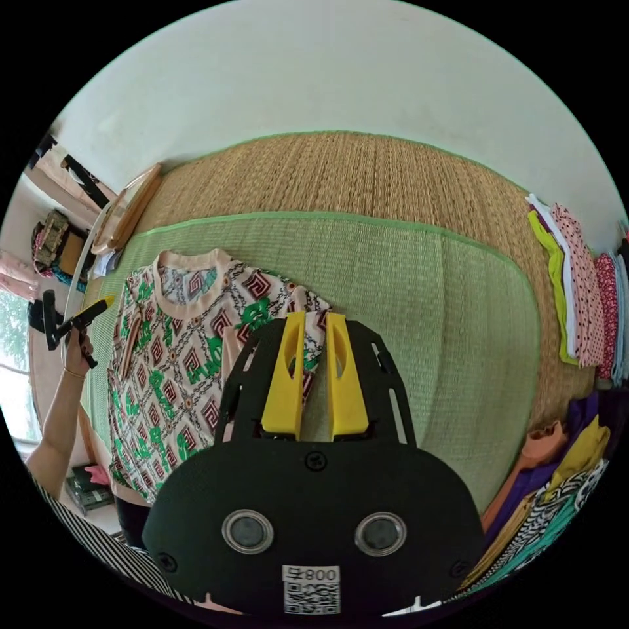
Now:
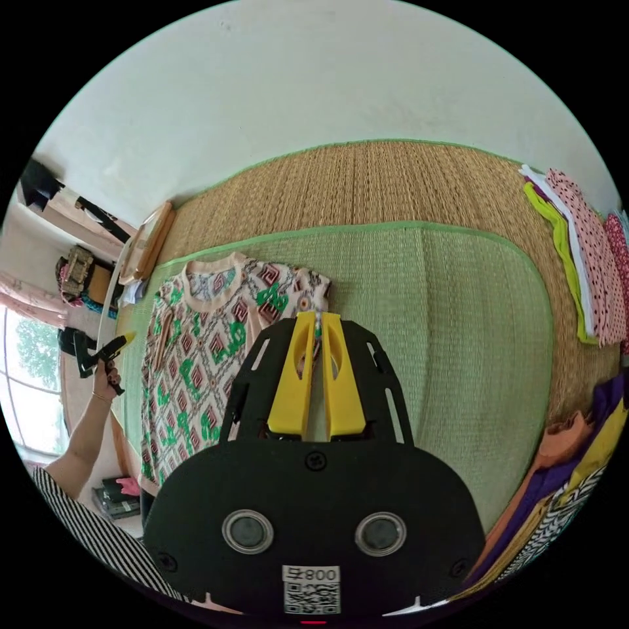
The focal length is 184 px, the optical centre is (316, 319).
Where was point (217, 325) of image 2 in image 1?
[192, 337]
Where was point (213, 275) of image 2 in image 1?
[189, 273]
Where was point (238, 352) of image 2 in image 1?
[217, 375]
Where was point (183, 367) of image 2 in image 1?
[153, 378]
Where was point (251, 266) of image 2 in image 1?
[236, 272]
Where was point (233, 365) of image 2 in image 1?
[212, 387]
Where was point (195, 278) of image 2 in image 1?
[168, 273]
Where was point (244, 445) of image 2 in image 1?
on the gripper
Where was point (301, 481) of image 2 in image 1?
on the gripper
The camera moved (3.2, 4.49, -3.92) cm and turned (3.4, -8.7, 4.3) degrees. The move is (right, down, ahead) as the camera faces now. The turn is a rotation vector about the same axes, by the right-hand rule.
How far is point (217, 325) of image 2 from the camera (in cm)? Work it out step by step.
Match in image 1: (192, 337)
Lens distortion: too large to triangulate
Depth: about 29.7 cm
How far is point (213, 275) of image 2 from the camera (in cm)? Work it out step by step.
Match in image 1: (189, 273)
Lens distortion: too large to triangulate
Depth: about 32.9 cm
